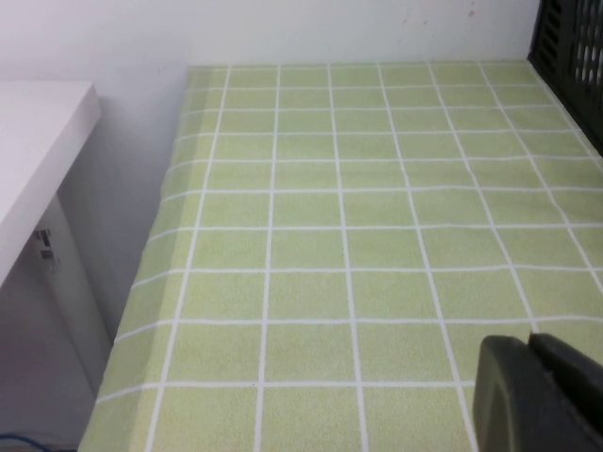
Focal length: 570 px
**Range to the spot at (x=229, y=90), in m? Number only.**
0.543

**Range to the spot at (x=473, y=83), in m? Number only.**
0.548

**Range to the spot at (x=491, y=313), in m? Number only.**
0.323

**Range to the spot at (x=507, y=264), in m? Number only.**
0.355

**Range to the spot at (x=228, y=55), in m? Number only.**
0.585

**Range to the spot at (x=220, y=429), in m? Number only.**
0.265

